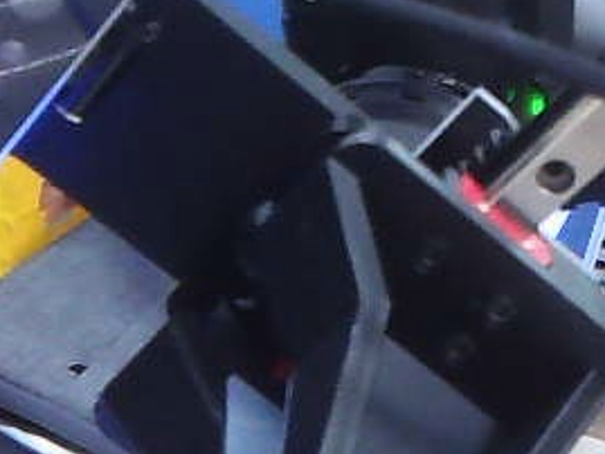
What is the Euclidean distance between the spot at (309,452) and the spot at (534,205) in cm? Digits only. 5.9
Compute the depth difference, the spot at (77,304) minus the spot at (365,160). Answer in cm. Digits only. 62.6
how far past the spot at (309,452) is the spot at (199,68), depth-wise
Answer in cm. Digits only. 3.4
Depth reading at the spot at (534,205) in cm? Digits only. 16.9
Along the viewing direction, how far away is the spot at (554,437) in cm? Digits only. 16.3
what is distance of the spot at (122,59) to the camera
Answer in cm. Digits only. 17.1
